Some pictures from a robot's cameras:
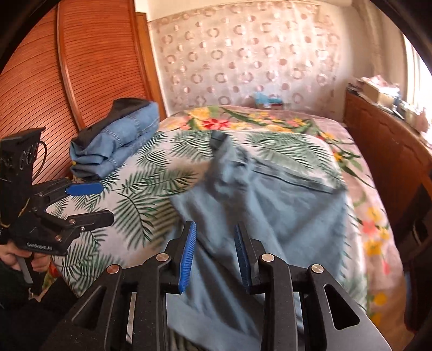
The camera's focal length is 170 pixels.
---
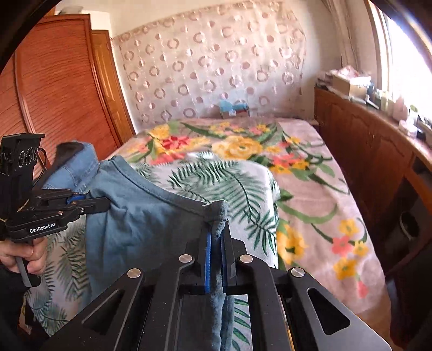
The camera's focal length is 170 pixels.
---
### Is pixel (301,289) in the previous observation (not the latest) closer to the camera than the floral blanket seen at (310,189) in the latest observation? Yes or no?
Yes

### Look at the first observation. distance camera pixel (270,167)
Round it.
0.28 metres

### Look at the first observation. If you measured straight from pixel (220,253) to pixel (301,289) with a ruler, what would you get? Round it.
0.11 metres

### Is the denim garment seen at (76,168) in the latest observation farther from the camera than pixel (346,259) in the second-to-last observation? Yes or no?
Yes

